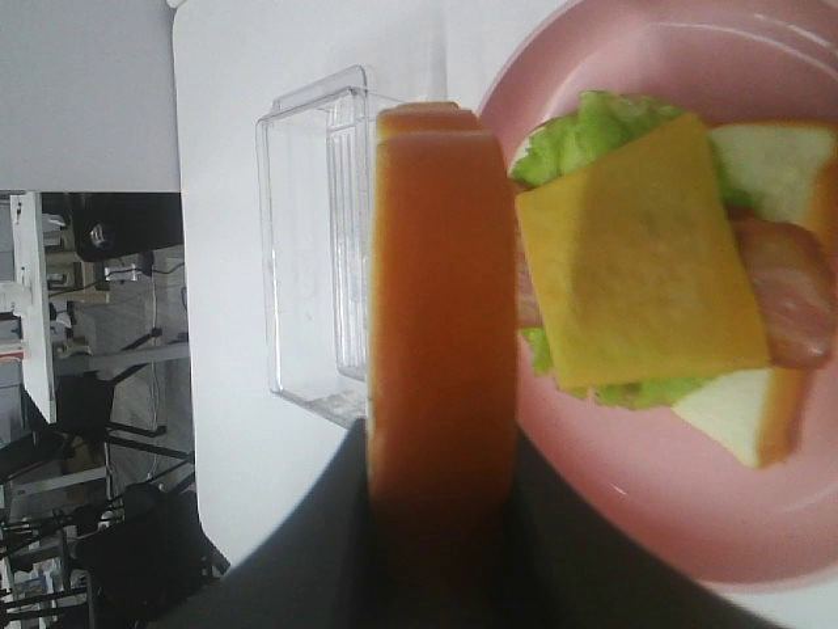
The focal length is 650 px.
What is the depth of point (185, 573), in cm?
203.4
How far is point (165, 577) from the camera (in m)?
2.00
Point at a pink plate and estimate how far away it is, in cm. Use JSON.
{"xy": [735, 524], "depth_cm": 22.7}
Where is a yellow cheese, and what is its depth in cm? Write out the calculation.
Location: (644, 294)
Opposite edges: (609, 154), (666, 376)
Size in the image = √((666 − 609)² + (376 − 154)²) = 229 px
Physical size ≈ 7.9 cm
Depth = focal length × physical size / size in the image = 650 × 7.9 / 229 = 22.4 cm
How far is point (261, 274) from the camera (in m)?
0.57
